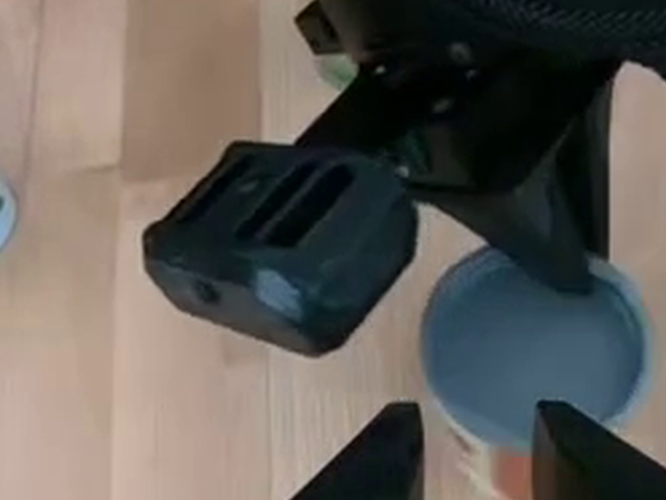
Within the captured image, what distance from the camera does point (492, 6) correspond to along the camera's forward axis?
16.2cm

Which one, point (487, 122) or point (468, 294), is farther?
point (468, 294)

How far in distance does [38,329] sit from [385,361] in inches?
6.54

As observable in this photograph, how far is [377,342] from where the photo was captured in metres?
0.306

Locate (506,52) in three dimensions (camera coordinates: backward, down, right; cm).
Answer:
(-17.9, -4.1, 3.6)

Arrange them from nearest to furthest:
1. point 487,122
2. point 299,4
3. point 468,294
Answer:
point 487,122 < point 468,294 < point 299,4

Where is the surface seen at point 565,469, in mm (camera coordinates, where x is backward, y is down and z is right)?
(-85, 22, 23)

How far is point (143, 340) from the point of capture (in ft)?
1.221

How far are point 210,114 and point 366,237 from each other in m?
0.288

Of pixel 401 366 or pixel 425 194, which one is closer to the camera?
pixel 425 194

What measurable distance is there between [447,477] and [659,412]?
73 mm

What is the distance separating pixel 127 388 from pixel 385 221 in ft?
0.759

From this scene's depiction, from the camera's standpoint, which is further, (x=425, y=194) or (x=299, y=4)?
(x=299, y=4)

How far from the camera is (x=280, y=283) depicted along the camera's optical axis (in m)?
0.150

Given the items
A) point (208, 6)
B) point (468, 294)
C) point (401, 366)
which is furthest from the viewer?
point (208, 6)

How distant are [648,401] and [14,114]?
335 millimetres

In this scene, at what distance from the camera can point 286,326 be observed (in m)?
0.153

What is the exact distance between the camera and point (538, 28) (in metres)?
0.158

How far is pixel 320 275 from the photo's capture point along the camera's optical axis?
15.2cm

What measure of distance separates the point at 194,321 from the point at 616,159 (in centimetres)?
18.4

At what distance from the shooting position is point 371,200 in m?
0.160

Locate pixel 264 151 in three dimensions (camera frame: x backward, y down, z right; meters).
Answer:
(-0.180, -0.020, -0.014)

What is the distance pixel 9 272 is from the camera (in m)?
0.400
